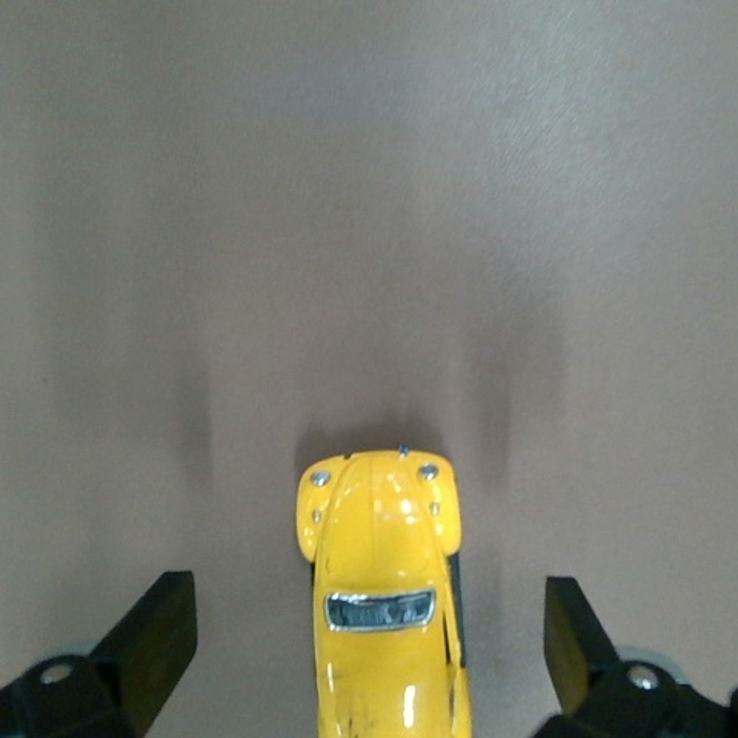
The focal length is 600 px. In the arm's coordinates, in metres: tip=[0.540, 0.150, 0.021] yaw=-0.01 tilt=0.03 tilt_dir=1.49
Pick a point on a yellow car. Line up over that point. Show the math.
Yellow car: at (380, 600)
Where the gripper would land: (375, 587)
Gap right in the image: about 0.002 m
Gap up in the image: about 0.002 m
Image right, in the arm's axes = (cos(yaw), sin(yaw)) = (cos(-0.01), sin(-0.01)) = (1.000, -0.010)
Image up, in the arm's axes = (-sin(yaw), cos(yaw)) = (0.010, 1.000)
Move = gap right * image right + gap up * image up = 0.002 * (1.000, -0.010) + 0.002 * (0.010, 1.000) = (0.002, 0.002) m
Target = tip + move = (0.540, 0.150) + (0.002, 0.002) = (0.542, 0.152) m
Distance to move = sqrt(0.002^2 + 0.002^2) = 0.003 m
Already lined up (within 0.02 m)? 0.003 < 0.02, so yes
